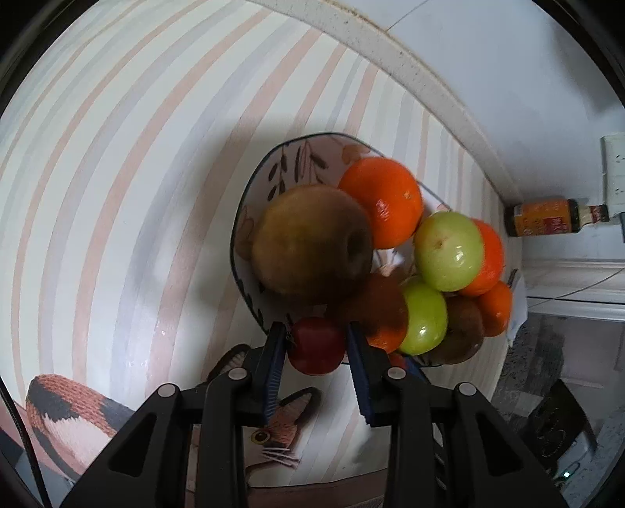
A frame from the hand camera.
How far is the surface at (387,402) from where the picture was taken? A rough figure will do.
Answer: 0.07 metres
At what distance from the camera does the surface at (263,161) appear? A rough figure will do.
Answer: 0.13 metres
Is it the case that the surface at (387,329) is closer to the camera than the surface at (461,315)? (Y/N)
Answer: Y
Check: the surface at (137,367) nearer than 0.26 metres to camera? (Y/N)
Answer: Y
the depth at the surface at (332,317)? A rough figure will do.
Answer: 0.14 metres
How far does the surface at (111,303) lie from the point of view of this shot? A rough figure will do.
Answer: 0.11 metres
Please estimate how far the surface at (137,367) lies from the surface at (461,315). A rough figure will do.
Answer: 0.25 metres
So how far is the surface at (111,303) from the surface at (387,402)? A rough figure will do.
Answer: 0.16 metres
